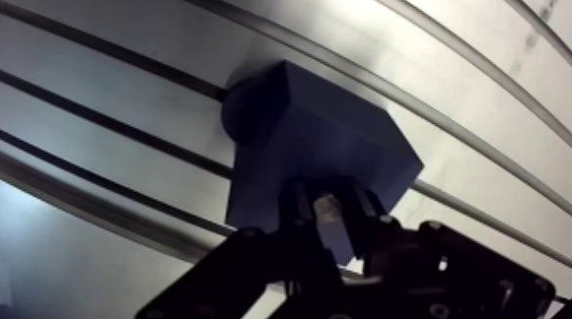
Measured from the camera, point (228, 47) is 21 cm away.
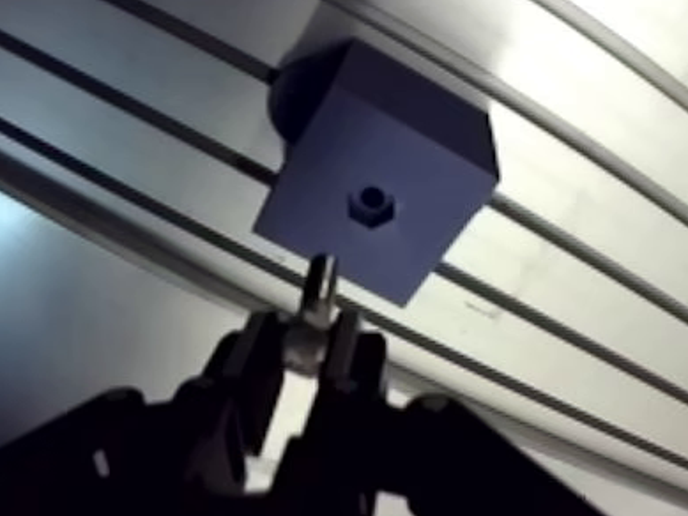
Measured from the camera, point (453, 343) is 39 cm away.
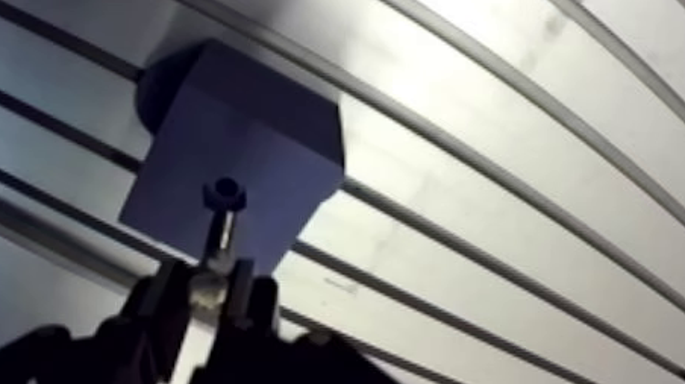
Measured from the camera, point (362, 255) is 34 cm away.
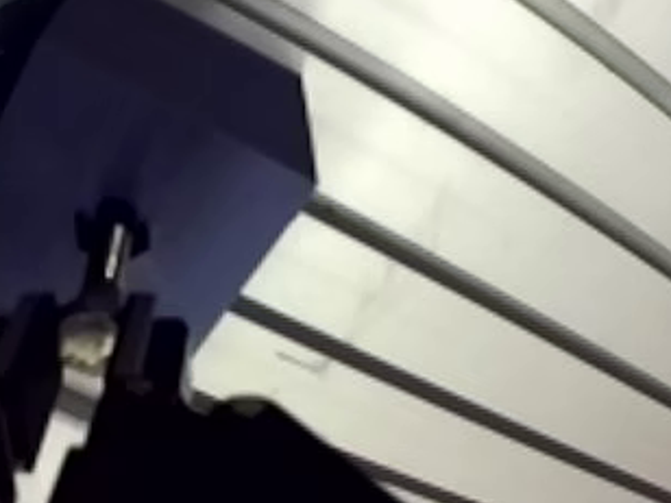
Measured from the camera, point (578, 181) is 29 cm away.
